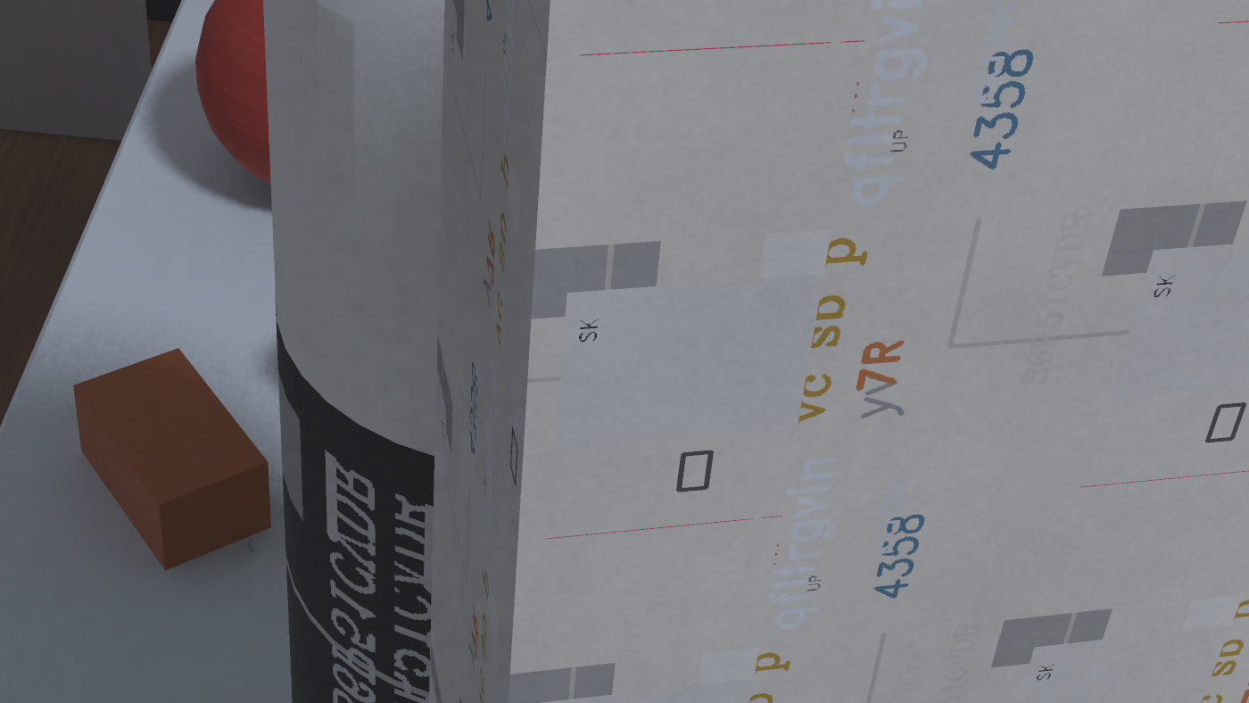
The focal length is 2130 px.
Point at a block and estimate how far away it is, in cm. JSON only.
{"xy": [173, 458], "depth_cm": 52.9}
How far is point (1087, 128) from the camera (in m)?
0.191
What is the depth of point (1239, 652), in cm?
24.9
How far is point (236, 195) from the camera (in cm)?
65.0
